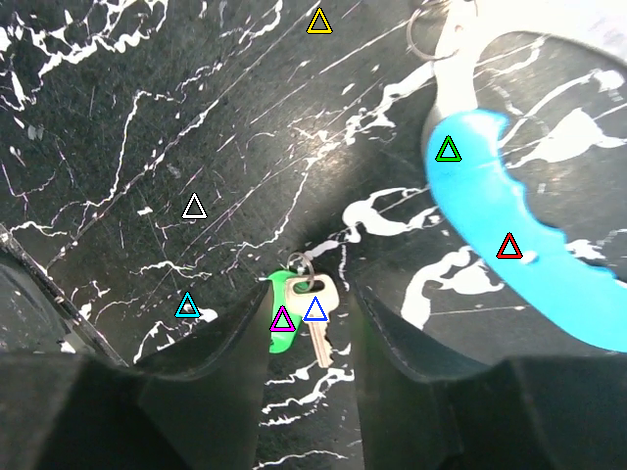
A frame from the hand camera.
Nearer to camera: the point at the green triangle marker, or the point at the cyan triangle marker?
point at the green triangle marker
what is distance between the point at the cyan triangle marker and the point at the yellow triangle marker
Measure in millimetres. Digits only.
148
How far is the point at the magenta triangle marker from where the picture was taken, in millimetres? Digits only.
186
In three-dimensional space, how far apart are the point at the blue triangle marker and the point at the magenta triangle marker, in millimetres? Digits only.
18
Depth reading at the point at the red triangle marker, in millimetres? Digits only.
143
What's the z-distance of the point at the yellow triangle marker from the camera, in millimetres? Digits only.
137
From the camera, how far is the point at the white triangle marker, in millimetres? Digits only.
180
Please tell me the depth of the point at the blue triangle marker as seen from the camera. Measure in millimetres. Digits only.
180
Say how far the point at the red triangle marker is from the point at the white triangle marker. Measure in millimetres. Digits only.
136
